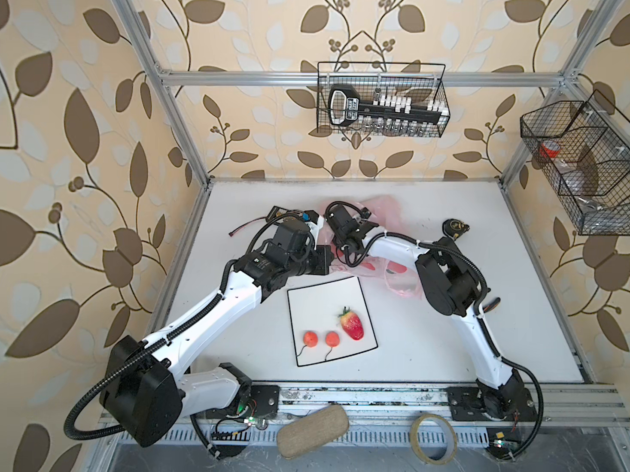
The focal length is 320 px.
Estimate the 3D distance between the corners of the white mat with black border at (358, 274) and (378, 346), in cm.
20.4
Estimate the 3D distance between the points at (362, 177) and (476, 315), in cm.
75.4
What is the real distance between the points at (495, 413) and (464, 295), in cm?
28.6
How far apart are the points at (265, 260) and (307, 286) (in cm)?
38.9
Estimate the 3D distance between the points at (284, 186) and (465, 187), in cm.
70.8
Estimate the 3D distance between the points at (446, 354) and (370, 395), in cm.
23.0
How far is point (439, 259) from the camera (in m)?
0.639
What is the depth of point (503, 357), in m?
0.635
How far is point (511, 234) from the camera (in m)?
1.073
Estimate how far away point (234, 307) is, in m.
0.498
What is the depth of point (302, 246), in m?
0.633
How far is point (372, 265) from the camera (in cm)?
93.9
